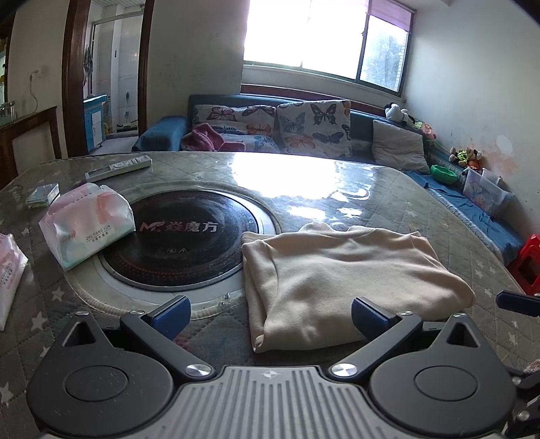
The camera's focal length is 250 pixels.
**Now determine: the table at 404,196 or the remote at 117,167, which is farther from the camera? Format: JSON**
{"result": "table"}

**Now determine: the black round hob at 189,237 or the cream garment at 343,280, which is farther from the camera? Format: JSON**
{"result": "black round hob"}

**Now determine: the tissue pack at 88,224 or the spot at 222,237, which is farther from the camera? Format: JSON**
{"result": "spot at 222,237"}

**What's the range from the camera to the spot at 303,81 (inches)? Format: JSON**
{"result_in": 90.3}

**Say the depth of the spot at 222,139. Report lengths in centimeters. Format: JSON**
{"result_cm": 151.2}

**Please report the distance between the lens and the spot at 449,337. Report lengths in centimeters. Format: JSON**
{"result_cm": 6.4}

